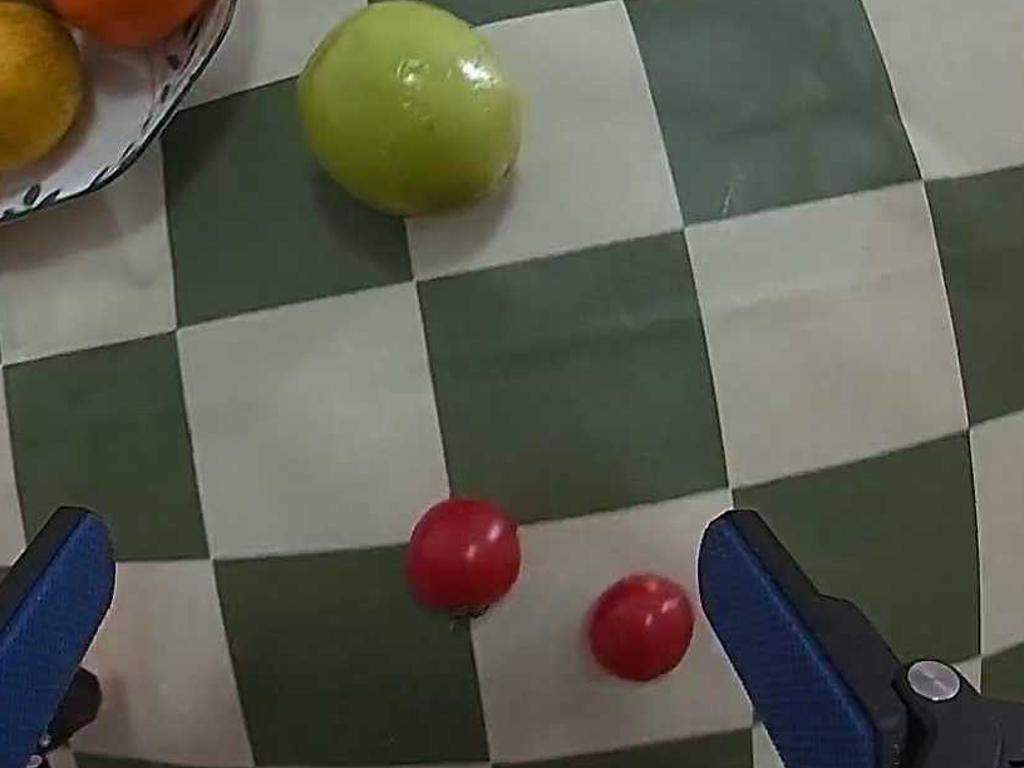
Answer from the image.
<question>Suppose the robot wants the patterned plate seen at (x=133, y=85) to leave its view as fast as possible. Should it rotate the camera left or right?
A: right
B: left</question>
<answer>A: right</answer>
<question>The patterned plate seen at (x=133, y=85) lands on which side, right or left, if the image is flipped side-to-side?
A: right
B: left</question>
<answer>A: right</answer>
